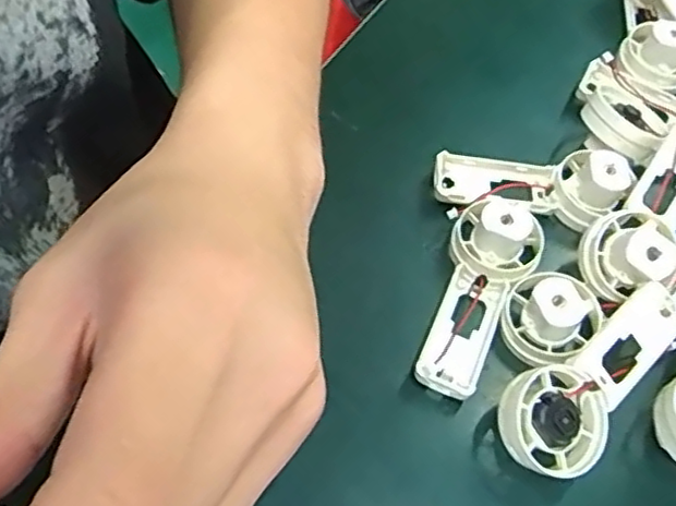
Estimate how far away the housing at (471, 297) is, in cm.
28.8
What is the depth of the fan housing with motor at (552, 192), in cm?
31.6
